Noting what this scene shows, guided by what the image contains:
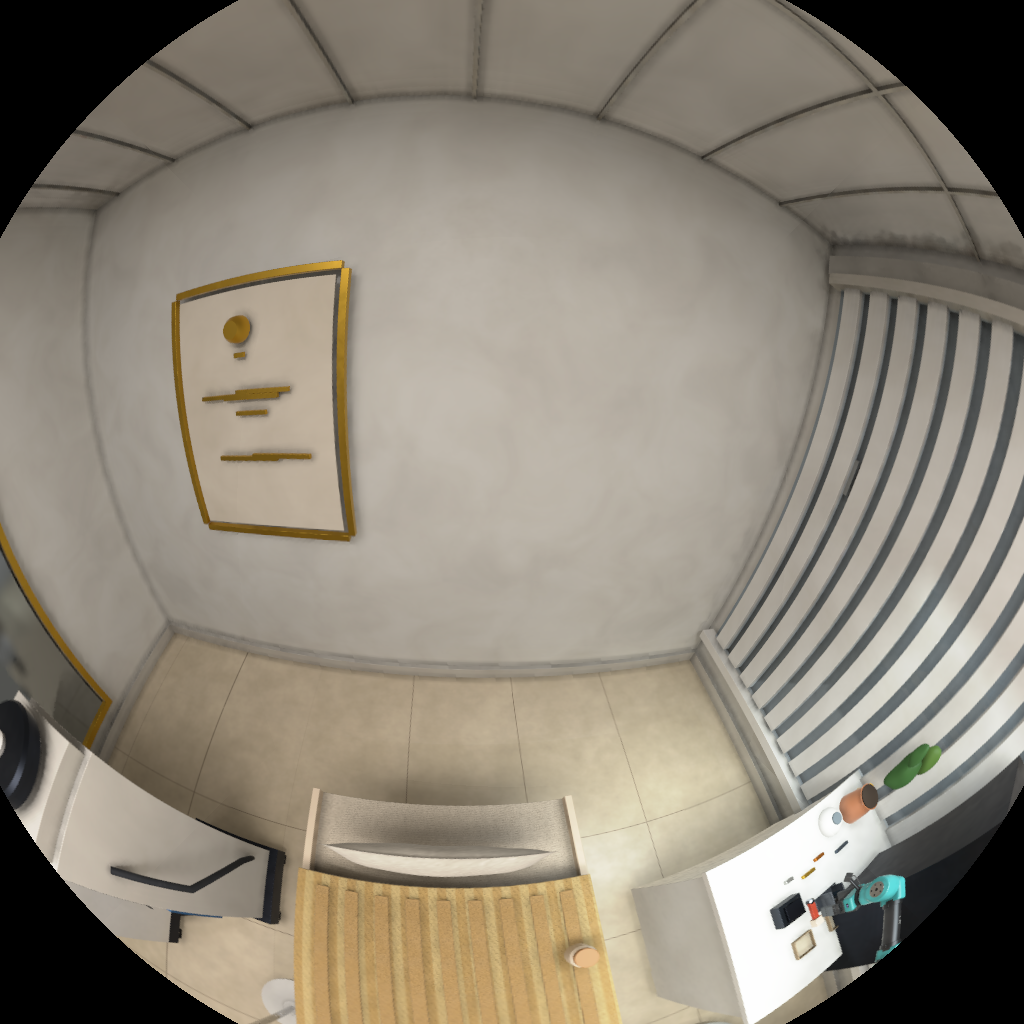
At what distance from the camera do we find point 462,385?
3.948ft

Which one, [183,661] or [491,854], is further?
[183,661]

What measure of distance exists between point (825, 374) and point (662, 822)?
247.7 centimetres

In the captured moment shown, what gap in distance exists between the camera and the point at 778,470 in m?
1.536

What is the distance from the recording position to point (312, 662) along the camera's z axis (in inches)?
72.13

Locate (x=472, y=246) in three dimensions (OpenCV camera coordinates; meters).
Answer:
(-0.135, -0.908, 0.953)

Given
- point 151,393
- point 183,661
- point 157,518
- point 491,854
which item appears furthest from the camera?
point 183,661

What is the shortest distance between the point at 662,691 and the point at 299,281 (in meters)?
2.883

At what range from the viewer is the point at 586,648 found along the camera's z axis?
2.022 m

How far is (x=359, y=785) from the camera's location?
4.125 ft

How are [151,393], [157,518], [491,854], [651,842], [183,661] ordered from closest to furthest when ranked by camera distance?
1. [491,854]
2. [151,393]
3. [651,842]
4. [157,518]
5. [183,661]

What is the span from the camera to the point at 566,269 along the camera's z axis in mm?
1022

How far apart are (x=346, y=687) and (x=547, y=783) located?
1277mm

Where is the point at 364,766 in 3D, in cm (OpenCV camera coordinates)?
(-76.1, 131.3, 135.9)

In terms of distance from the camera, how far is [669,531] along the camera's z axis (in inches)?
64.52

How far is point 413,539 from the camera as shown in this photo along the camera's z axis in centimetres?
150.1

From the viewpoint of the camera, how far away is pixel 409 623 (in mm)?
1757

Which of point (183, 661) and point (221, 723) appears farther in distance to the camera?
point (183, 661)

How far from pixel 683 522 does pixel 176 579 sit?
302.7 centimetres

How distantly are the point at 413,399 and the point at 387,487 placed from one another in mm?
381

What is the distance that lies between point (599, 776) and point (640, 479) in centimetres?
156.8

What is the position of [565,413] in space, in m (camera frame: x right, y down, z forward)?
(0.205, -0.378, 1.296)
